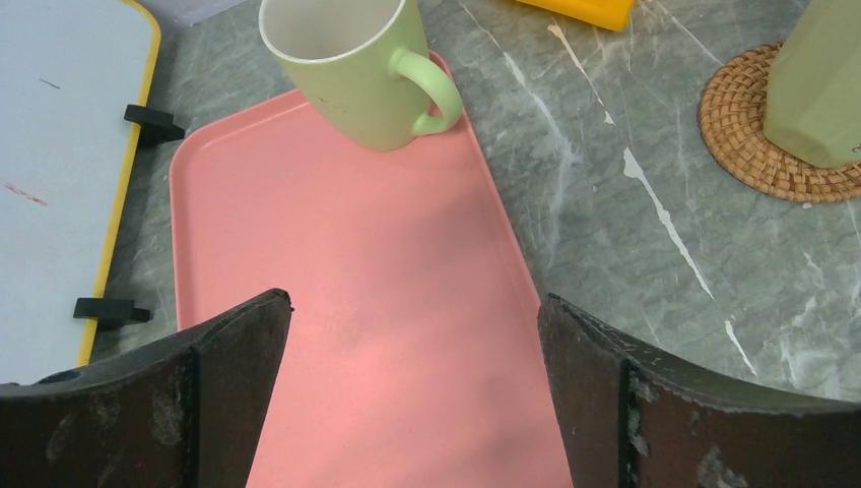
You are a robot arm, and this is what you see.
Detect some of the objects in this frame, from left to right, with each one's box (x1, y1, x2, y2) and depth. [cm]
white board: [0, 0, 160, 384], 31.6 cm
pink tray: [171, 90, 571, 488], 25.4 cm
light green mug: [259, 0, 463, 150], 21.4 cm
woven rattan coaster: [700, 44, 861, 202], 25.9 cm

